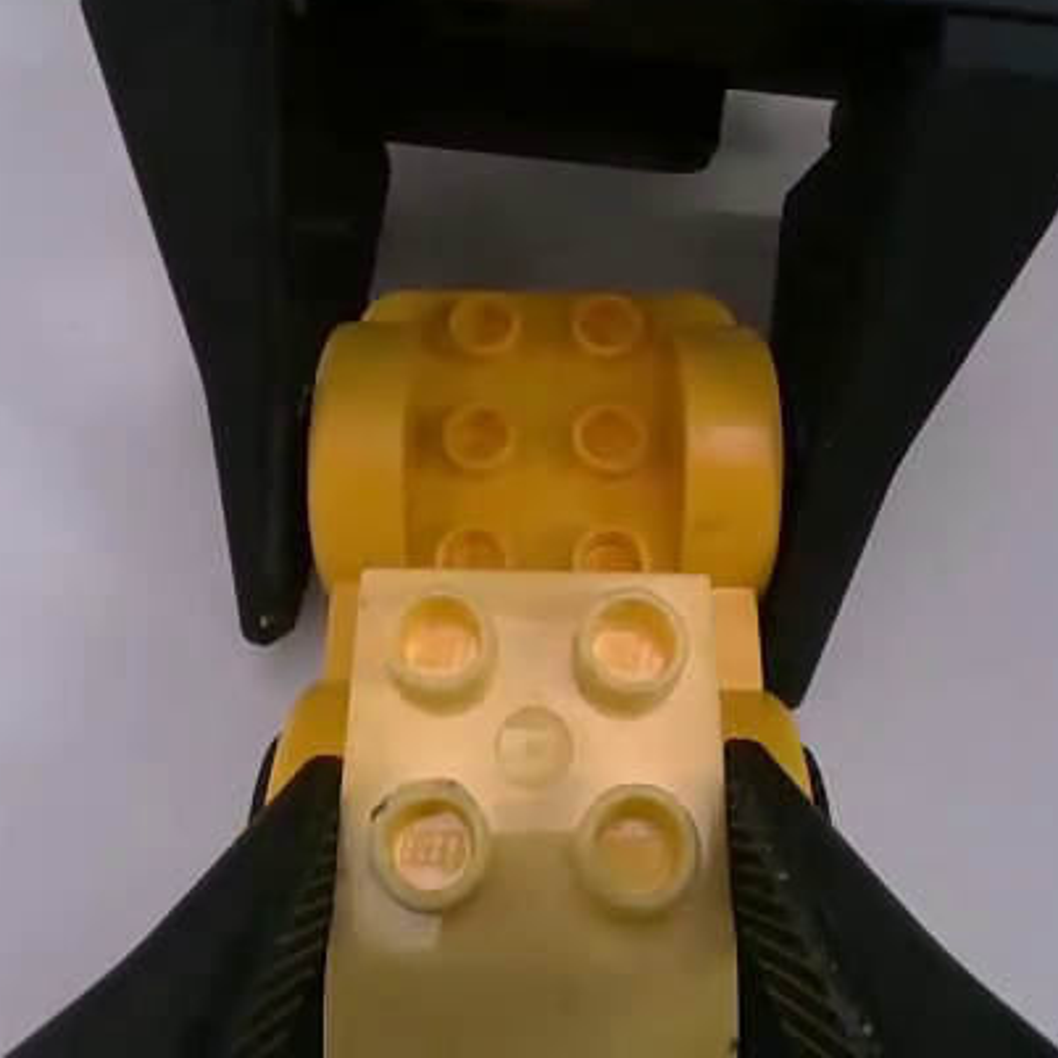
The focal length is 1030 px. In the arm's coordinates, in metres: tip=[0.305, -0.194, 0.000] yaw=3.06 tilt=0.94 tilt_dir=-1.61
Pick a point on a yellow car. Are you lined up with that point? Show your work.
Yellow car: pixel (543, 430)
Where the gripper would land if it went straight down: (533, 808)
Offset right in the picture ~ 0.001 m
Offset up in the picture ~ 0.047 m
Picture right, in the arm's axes = (cos(yaw), sin(yaw)) = (cos(3.06), sin(3.06)) = (-0.997, 0.082)
Picture up, in the arm's axes = (-sin(yaw), cos(yaw)) = (-0.082, -0.997)
Move = offset right * picture right + offset up * picture up = 0.001 * (-0.997, 0.082) + 0.047 * (-0.082, -0.997) = (-0.005, -0.047) m
New position = tip + move = (0.305, -0.194) + (-0.005, -0.047) = (0.300, -0.241) m
Length of the move = sqrt((-0.005)**2 + (-0.047)**2) = 0.047 m
Lined up (within 0.02 m)? 0.047 >= 0.02, so no
